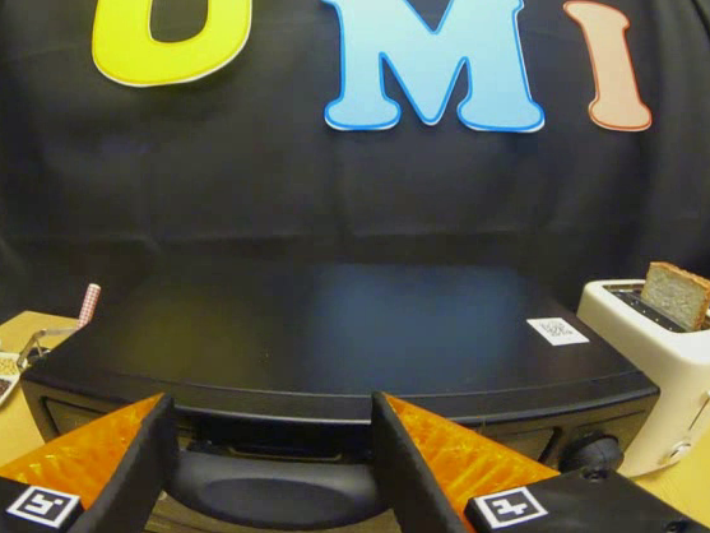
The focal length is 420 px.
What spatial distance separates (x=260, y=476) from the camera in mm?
125

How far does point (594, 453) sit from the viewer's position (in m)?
0.16

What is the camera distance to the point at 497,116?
600mm

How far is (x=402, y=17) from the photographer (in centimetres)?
54.8

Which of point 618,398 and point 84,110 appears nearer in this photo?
point 618,398

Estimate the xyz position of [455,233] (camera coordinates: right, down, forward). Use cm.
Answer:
(16.0, -5.6, 64.5)

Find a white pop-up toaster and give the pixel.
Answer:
[673, 370]

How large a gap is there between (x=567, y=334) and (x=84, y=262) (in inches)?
27.37

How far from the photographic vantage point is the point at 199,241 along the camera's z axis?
0.61 m

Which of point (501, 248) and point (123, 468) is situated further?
point (501, 248)

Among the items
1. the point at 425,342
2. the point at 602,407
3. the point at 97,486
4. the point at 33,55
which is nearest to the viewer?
the point at 97,486

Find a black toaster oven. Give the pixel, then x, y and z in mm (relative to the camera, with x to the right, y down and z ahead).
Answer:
(337, 365), at (-7, 53, 192)

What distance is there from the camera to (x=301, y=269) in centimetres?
32.3

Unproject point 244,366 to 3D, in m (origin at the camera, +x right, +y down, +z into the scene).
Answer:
(-0.050, 0.054, 0.183)

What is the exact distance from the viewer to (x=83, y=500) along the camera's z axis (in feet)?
0.22

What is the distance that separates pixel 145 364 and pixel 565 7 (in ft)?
2.85

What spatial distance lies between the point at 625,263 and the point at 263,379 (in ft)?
2.53

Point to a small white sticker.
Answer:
(557, 329)

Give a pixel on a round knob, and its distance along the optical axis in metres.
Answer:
(589,454), 0.159 metres

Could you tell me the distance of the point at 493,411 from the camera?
0.516ft

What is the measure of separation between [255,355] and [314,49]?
21.96 inches
